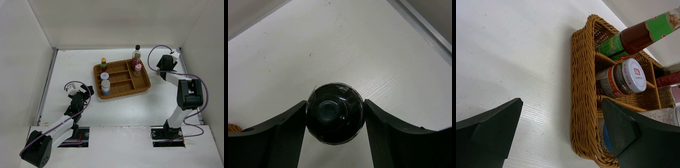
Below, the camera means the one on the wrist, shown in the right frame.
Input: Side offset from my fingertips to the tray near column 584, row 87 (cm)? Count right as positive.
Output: 3.7
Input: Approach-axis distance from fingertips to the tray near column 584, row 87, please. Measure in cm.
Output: 6.3
